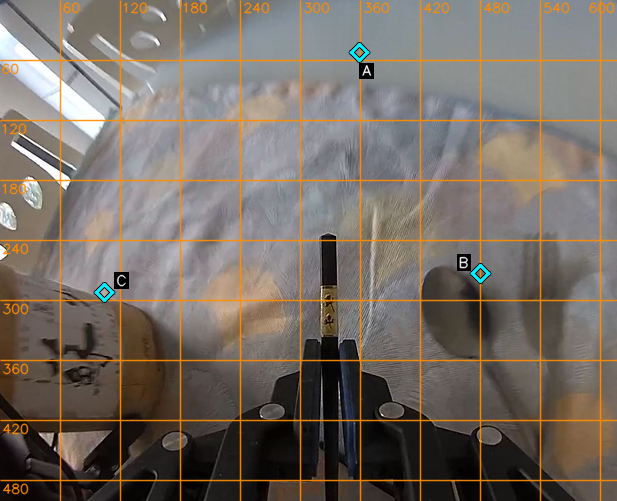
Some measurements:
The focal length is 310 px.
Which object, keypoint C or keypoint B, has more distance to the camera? Keypoint C.
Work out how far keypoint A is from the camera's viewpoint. 9.2 inches.
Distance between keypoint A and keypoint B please 8.4 inches.
